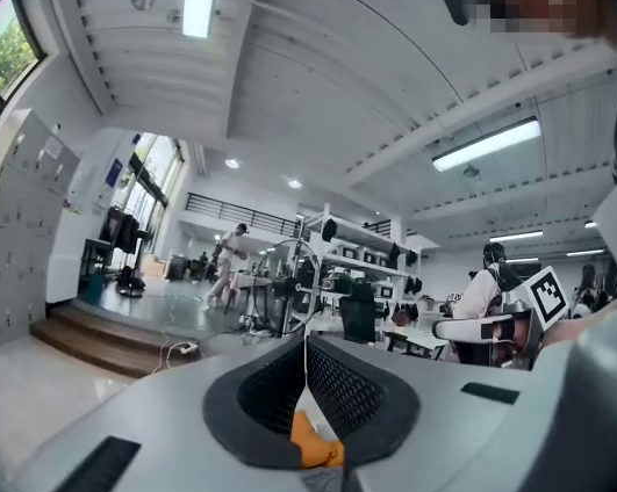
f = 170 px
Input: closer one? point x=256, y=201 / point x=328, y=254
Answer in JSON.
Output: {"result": "point x=328, y=254"}
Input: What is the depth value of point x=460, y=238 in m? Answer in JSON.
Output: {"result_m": 4.09}
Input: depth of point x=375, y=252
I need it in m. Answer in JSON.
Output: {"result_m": 2.43}
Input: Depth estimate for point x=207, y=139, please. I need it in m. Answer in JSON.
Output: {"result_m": 1.93}
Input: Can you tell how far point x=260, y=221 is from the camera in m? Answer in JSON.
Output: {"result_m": 7.37}
